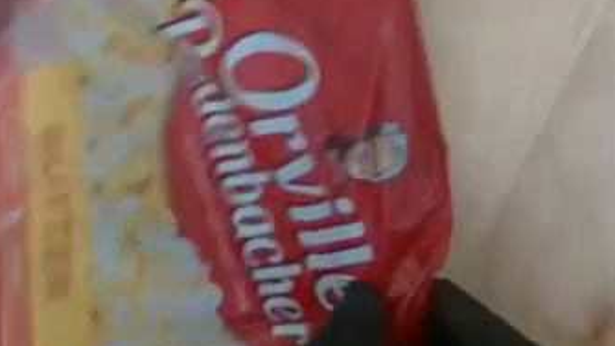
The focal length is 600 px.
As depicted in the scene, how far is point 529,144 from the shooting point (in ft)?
0.31

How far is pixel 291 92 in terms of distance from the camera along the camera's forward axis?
9.7 centimetres

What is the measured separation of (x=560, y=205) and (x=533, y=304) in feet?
0.05

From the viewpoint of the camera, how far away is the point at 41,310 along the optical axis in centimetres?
10.5

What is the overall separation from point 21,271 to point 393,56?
0.07 meters

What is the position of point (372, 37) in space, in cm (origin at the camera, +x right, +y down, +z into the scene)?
(1.1, -2.2, 9.7)

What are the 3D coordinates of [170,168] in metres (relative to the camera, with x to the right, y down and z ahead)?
(-0.023, -0.001, 0.100)

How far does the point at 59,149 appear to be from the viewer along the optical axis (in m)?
0.10

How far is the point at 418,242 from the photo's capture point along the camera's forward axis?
0.09m

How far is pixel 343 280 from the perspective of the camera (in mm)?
95

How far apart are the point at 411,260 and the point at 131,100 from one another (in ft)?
0.17

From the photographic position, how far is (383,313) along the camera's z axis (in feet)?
0.30

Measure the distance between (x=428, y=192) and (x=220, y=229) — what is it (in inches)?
1.35

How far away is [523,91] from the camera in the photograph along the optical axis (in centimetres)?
9.4

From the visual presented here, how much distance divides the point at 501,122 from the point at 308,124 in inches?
1.22

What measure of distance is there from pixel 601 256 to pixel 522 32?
1.48 inches

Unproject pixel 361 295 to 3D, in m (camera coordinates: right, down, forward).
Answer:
(0.009, 0.020, 0.095)

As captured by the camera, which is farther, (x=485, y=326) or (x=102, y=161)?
(x=102, y=161)

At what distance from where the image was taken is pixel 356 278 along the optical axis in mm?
95
